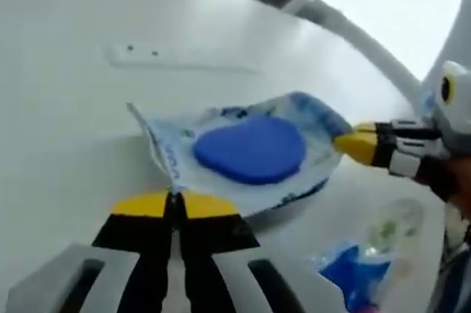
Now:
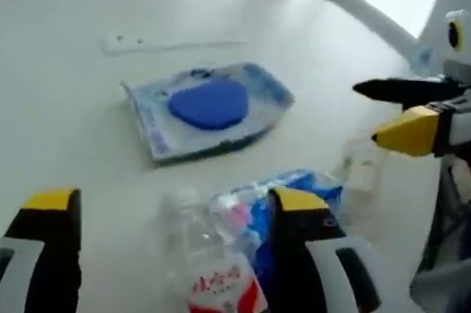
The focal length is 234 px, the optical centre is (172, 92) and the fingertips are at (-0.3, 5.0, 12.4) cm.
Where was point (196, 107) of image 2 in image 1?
[235, 154]
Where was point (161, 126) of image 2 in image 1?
[187, 176]
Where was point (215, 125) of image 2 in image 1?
[264, 177]
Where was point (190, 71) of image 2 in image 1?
[220, 109]
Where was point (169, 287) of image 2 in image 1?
out of view
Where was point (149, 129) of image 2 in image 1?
[172, 176]
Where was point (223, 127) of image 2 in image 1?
[277, 180]
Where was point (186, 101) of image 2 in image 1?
[220, 145]
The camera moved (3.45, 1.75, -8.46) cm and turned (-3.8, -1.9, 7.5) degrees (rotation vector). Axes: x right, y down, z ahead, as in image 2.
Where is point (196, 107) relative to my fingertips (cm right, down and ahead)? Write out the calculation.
Same point in image 1: (235, 154)
Lens distortion: small
With the camera's turn undone = (235, 154) rotated by (3.8, 1.9, -7.5) degrees = (249, 129)
Parallax in x = 249 - 196 = 53 px
Pixels from centre = 249 - 172 = 77 px
Depth = (focal length · move right - pixels from centre · move ahead) / parallax = (234 · 3.45 - 77 · (-8.46)) / 53 = (807.3 - (-651.42)) / 53 = 1458.72 / 53 = 27.5 cm
Right of the camera = (x - centre x) · depth / focal length = (196 - 172) · 27.5 / 234 = 2.8 cm
Down from the camera = (y - centre y) · depth / focal length = (107 - 92) · 27.5 / 234 = 1.8 cm
Offset = (right, down, depth) - fingertips = (2.8, 1.8, 27.5) - (-0.3, 5.0, 12.4) = (3.1, -3.2, 15.1) cm
Between the fingers? no
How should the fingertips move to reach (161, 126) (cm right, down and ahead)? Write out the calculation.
Same point in image 1: (187, 176)
Lens distortion: small
With the camera's turn undone = (187, 176) rotated by (3.8, 1.9, -7.5) degrees = (204, 156)
Parallax in x = 204 - 161 = 43 px
Pixels from centre = 204 - 172 = 32 px
Depth = (focal length · move right - pixels from centre · move ahead) / parallax = (234 · 3.45 - 32 · (-8.46)) / 43 = (807.3 - (-270.72)) / 43 = 1078.02 / 43 = 25.1 cm
Right of the camera = (x - centre x) · depth / focal length = (161 - 172) · 25.1 / 234 = -1.2 cm
Down from the camera = (y - centre y) · depth / focal length = (126 - 92) · 25.1 / 234 = 3.6 cm
Offset = (right, down, depth) - fingertips = (-1.2, 3.6, 25.1) - (-0.3, 5.0, 12.4) = (-0.9, -1.4, 12.7) cm
Between the fingers? no
